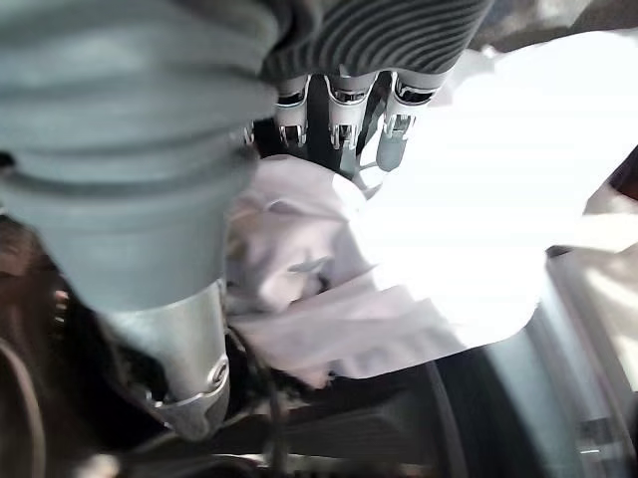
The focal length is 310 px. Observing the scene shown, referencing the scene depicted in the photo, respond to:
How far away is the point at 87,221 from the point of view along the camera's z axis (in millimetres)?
50

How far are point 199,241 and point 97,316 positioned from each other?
30mm

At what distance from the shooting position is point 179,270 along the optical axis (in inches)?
2.48

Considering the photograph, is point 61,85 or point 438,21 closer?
point 61,85

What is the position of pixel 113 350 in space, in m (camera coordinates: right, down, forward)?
(-0.045, 0.023, 0.075)

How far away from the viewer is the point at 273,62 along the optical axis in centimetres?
7.0

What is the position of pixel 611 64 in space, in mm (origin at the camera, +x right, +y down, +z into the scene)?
(144, -89, 143)

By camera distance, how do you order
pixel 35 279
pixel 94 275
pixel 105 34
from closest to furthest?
pixel 105 34, pixel 94 275, pixel 35 279

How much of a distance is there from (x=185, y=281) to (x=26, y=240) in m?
0.125

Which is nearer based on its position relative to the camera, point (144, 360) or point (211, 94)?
point (211, 94)

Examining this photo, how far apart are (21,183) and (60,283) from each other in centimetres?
12.3

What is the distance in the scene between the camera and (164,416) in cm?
8.3

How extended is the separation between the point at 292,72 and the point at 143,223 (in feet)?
0.163

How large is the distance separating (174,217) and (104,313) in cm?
3.0

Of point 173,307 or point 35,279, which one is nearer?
point 173,307

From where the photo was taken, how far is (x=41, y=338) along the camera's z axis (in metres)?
0.143

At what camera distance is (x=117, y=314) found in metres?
0.066

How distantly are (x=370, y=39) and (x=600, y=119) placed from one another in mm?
148

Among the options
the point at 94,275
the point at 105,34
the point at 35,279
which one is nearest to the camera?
the point at 105,34

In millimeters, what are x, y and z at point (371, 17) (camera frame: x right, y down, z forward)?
(13, -45, 60)

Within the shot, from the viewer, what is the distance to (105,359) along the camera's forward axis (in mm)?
143

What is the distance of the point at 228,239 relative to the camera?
0.148 metres

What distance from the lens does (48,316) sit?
14.1 centimetres
